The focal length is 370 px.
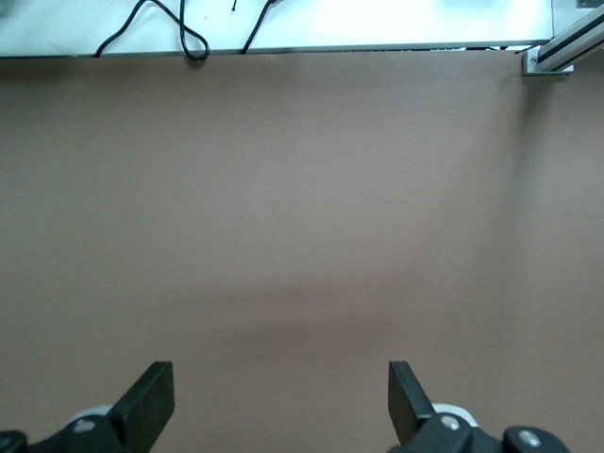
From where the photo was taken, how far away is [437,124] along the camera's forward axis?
592 mm

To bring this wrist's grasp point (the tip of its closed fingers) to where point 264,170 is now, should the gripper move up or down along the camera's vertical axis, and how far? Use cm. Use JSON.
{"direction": "up", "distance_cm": 15.7}

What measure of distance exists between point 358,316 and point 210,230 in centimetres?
27.1

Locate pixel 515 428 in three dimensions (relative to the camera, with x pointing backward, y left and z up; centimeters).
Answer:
(-9.8, -5.7, -5.4)

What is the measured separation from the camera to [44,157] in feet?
1.833

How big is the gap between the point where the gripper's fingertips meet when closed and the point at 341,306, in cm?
43.1

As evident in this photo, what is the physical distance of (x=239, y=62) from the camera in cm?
57.3

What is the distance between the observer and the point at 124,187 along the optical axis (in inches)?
22.26

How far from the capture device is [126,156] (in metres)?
0.565

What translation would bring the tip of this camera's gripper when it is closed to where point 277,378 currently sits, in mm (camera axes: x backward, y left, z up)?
(-417, 33, -174)

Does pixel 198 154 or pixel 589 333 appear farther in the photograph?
pixel 589 333

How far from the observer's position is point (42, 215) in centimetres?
55.9

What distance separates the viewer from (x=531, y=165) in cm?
60.1

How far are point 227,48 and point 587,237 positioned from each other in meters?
0.667

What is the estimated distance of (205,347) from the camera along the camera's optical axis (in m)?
0.575

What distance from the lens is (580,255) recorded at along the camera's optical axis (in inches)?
23.92

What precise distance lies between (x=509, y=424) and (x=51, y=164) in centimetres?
84.6

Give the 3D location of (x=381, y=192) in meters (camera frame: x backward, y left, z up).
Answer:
(-0.588, -0.123, 0.062)

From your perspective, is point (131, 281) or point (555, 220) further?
point (555, 220)

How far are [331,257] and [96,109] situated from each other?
0.432 m

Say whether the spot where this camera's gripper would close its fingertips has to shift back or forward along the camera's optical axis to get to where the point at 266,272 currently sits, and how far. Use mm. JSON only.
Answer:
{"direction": "forward", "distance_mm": 415}

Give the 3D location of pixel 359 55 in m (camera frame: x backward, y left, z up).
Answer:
(-0.584, -0.087, 0.281)

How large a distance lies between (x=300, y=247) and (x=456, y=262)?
0.256m

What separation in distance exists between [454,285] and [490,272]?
2.54 inches
